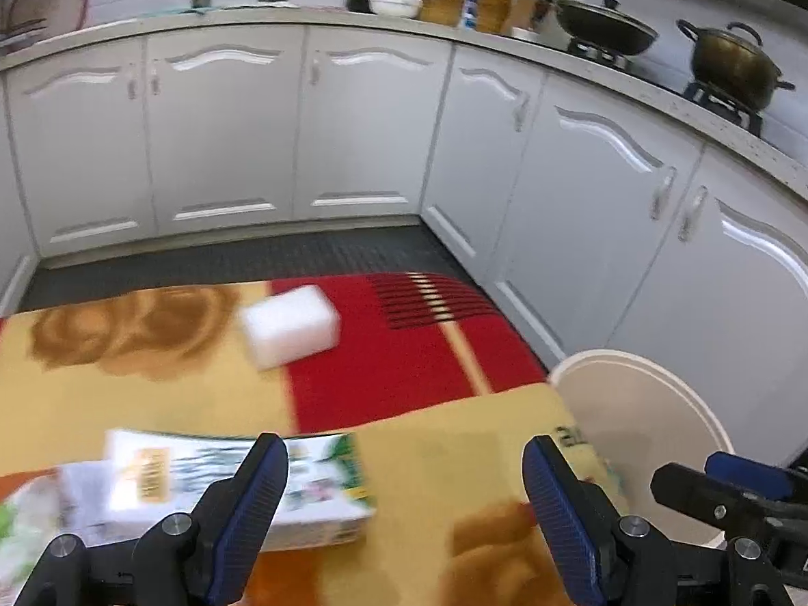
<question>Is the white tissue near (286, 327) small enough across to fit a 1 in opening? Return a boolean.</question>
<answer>False</answer>
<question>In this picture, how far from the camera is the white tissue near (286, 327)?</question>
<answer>10.4 in.</answer>
